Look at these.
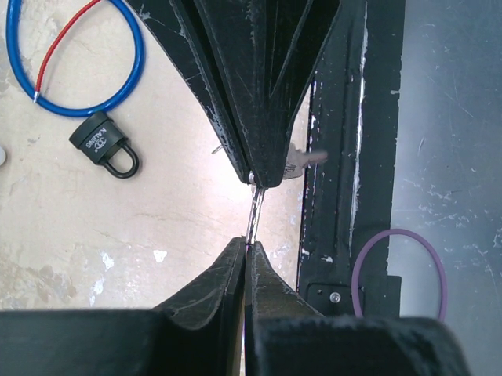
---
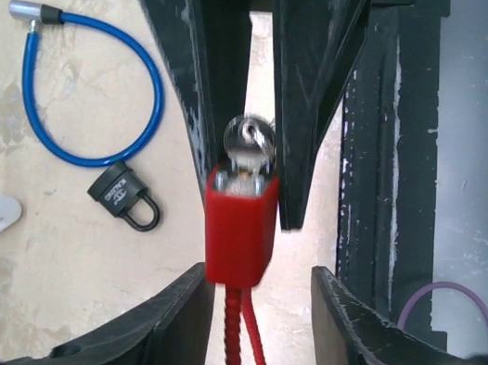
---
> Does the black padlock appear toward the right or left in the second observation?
left
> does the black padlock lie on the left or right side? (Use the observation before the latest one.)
left
